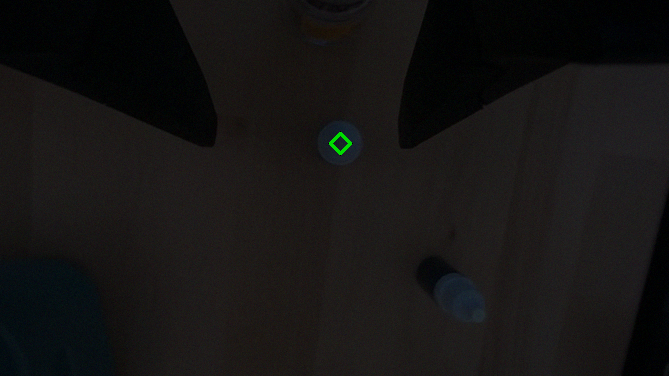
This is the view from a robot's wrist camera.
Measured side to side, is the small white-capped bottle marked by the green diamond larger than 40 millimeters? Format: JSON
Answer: {"estimate": false}
